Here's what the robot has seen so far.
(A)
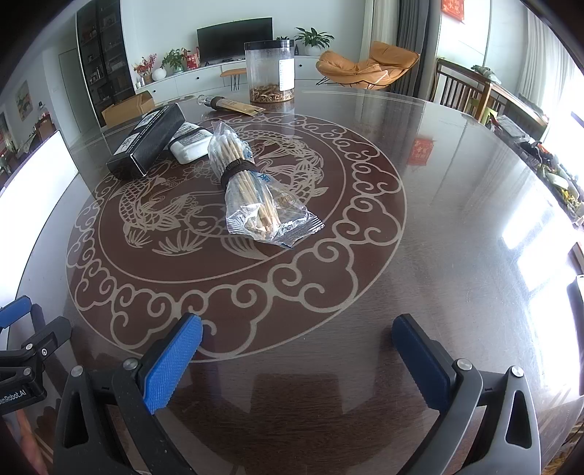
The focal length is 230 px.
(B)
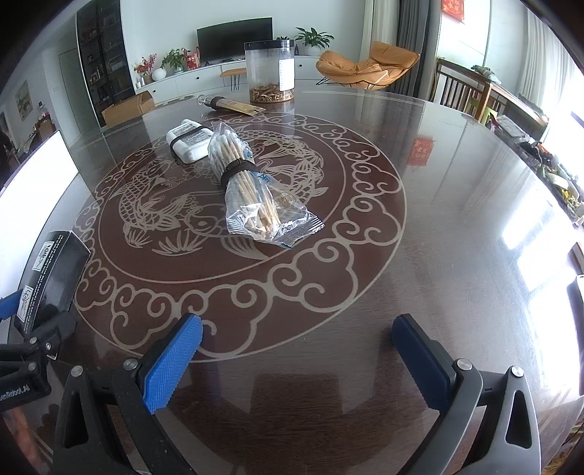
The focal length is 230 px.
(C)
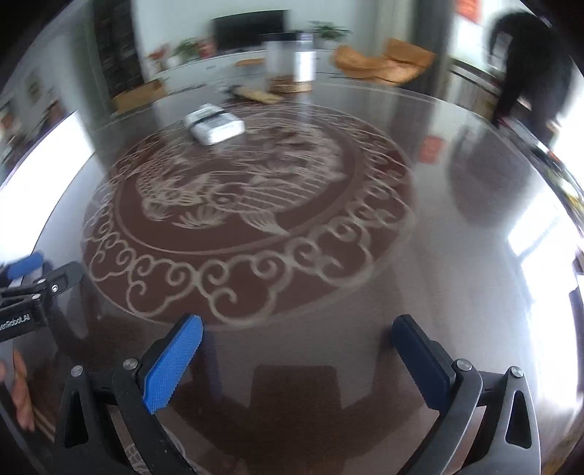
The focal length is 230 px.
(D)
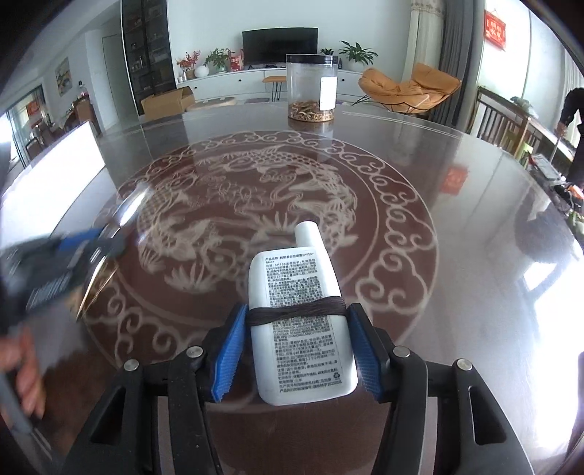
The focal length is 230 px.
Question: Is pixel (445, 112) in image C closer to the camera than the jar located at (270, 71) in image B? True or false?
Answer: false

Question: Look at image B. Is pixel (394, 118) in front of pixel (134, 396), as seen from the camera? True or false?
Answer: false

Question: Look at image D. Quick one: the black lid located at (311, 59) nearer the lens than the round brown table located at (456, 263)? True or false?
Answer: false

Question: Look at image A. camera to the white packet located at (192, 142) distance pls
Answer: around 7.7 inches

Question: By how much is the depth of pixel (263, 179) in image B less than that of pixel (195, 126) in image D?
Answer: 8.6 inches

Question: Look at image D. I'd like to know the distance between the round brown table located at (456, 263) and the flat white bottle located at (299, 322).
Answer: around 5.7 inches

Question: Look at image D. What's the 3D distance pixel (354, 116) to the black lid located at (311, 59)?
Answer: around 6.1 inches

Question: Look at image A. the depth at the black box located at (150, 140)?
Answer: around 7.2 inches

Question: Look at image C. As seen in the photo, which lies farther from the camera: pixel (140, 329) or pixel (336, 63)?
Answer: pixel (336, 63)

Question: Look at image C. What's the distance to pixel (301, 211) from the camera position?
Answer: around 6.9 inches

